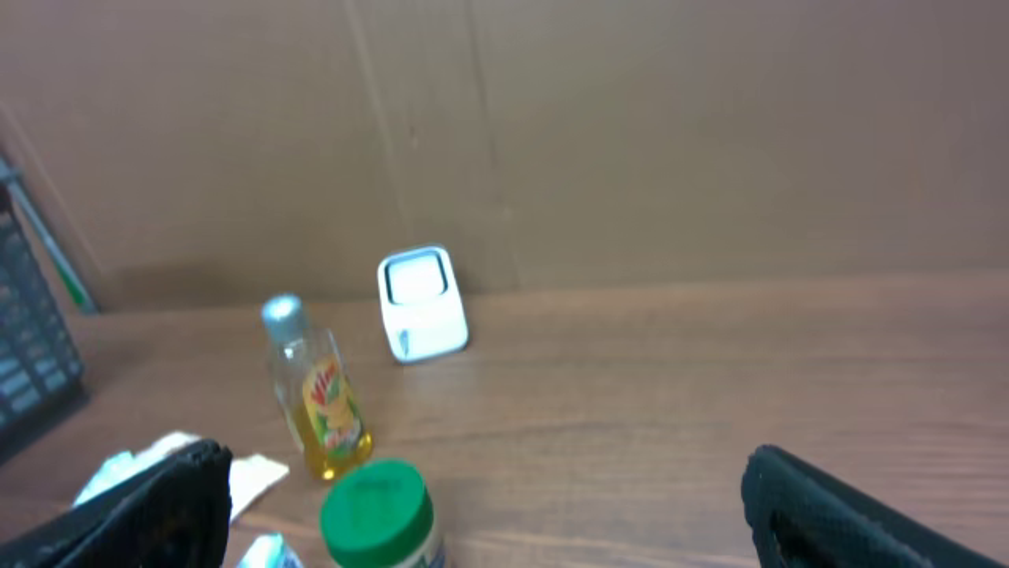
the white barcode scanner @ <423, 303> breadth - 9.2 centimetres.
nearest pick (the yellow bottle @ <317, 398>, the green-lidded jar @ <379, 515>) - The green-lidded jar.
the green-lidded jar @ <379, 515> distance from the white barcode scanner @ <423, 303> - 30.1 centimetres.
